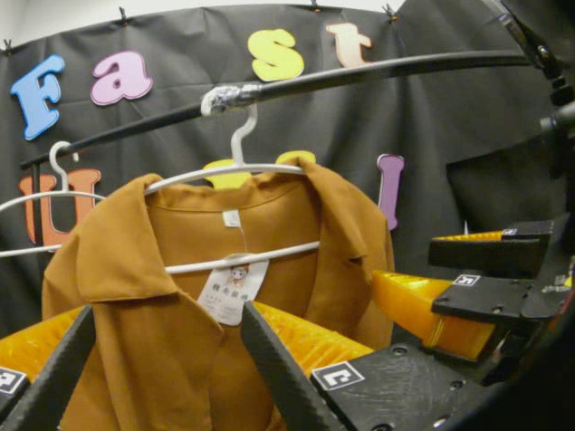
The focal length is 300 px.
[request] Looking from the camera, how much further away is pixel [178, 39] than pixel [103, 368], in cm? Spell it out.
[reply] Fifty-six centimetres.
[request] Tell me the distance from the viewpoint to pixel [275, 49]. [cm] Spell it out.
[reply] Eighty-two centimetres.
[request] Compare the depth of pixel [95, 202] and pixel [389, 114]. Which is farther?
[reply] Pixel [389, 114].
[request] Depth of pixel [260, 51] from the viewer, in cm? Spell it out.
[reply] Eighty-one centimetres.
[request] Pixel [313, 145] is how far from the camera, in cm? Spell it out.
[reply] Eighty-five centimetres.
